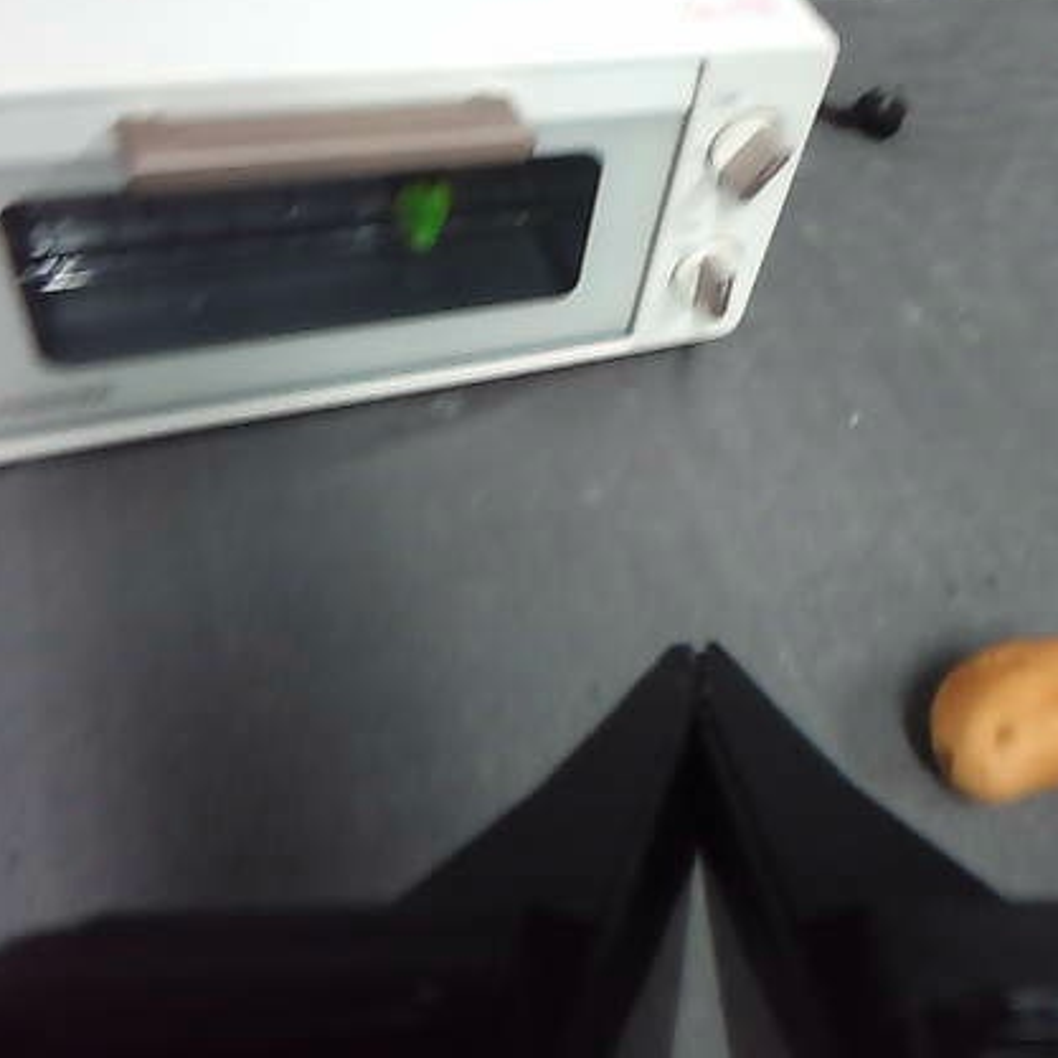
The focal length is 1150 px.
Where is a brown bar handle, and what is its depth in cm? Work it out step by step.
Pixel: (171, 156)
Opposite edges: (124, 155), (531, 131)
Span in pixels = √((531 − 124)² + (155 − 131)²) = 408 px
Actual span ≈ 13.1 cm
Depth = focal length × actual span ÷ span in pixels = 1150 × 13.1 ÷ 408 = 36.9 cm
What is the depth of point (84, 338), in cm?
44.2
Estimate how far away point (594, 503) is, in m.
0.557
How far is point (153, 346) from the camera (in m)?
0.461
